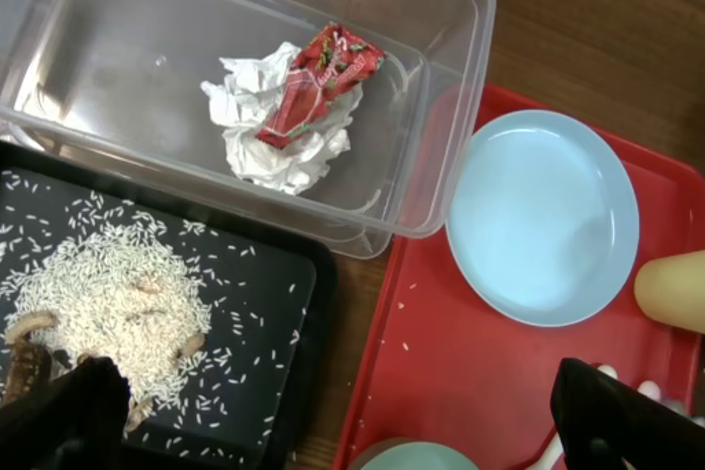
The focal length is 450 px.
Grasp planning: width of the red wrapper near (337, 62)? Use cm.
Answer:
3.9 centimetres
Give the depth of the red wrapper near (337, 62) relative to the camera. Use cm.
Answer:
34.5 centimetres
